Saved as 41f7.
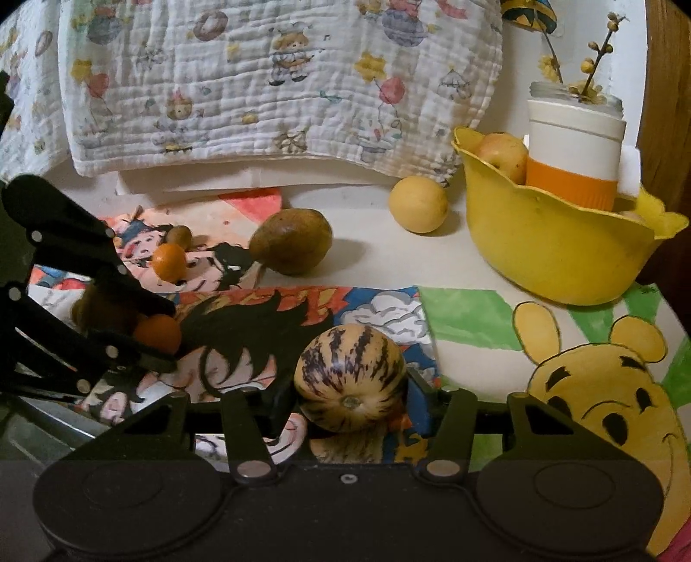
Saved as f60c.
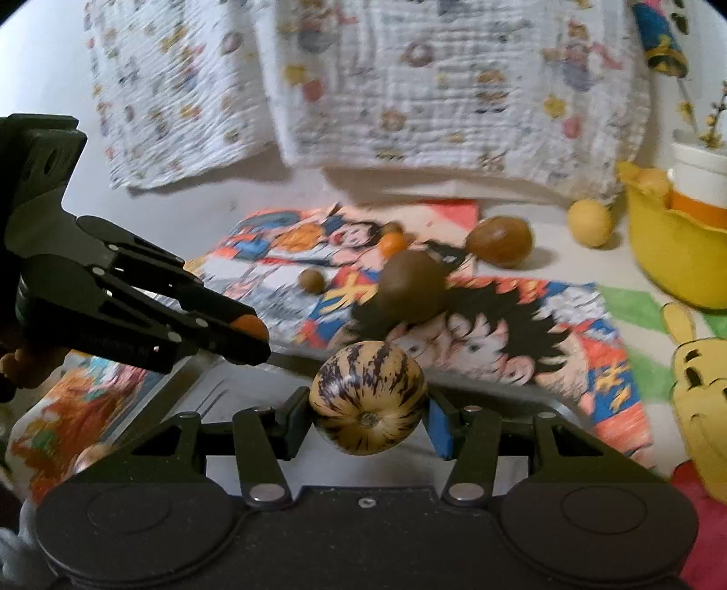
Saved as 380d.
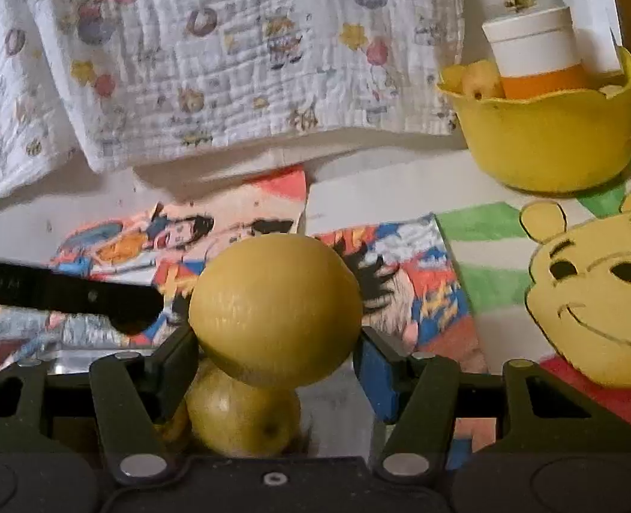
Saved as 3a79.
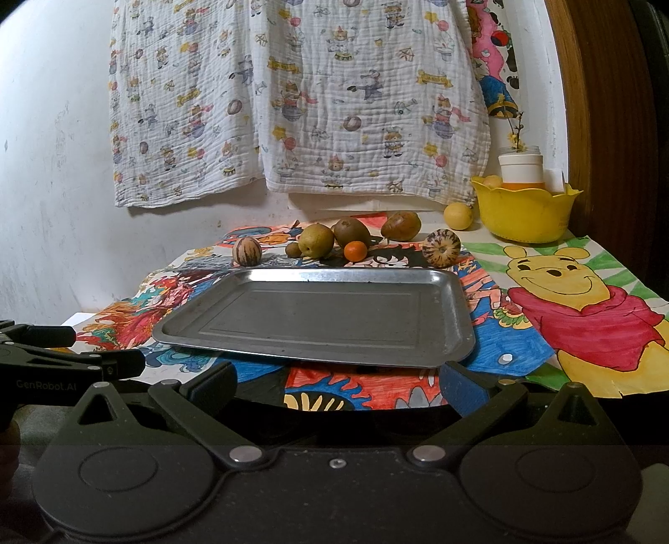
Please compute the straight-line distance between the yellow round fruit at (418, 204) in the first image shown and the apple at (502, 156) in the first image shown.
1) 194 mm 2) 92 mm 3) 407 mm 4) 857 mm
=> 2
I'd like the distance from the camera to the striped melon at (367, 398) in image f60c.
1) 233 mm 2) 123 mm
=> 2
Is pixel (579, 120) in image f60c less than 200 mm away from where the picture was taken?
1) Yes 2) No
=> 2
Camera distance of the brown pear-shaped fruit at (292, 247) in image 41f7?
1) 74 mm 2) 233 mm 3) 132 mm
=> 2
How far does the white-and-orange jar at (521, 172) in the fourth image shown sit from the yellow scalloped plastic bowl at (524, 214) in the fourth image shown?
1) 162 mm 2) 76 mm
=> 2
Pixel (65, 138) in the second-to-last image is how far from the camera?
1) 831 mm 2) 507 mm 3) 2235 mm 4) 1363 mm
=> 2
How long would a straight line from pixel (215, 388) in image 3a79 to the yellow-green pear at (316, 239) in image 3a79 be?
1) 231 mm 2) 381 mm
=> 2
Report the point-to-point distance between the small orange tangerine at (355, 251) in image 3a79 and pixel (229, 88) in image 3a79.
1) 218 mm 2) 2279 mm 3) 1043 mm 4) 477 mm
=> 4
